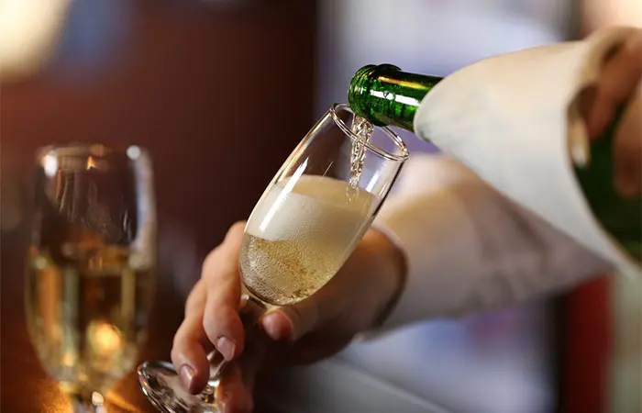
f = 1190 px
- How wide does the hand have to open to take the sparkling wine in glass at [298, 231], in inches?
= 2.1
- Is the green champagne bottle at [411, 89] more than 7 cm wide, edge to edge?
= Yep
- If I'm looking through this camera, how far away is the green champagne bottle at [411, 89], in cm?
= 56.1
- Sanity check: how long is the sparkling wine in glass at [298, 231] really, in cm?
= 17.6
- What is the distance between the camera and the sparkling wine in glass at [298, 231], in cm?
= 58.5
